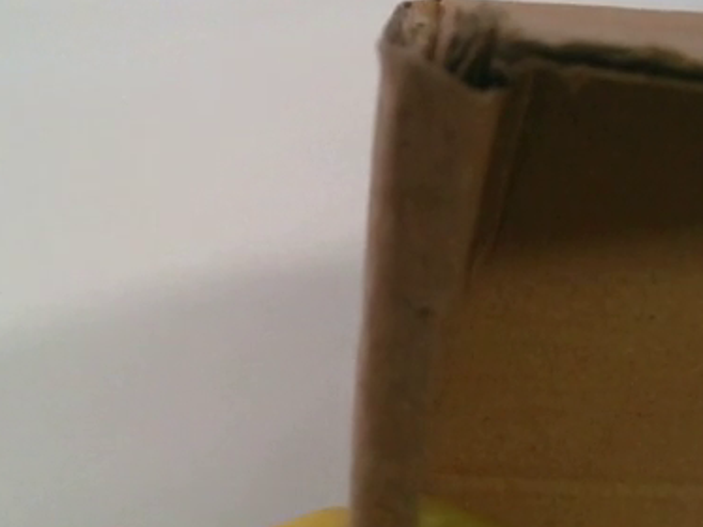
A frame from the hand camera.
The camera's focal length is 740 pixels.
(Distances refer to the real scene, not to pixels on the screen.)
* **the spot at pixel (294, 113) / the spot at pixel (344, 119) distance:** 2.0 cm
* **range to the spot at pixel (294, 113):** 28.3 cm
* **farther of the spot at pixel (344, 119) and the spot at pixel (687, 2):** the spot at pixel (687, 2)
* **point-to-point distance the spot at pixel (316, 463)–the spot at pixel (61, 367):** 7.4 cm
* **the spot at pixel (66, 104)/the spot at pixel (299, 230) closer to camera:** the spot at pixel (299, 230)
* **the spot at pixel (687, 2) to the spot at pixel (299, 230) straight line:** 25.8 cm
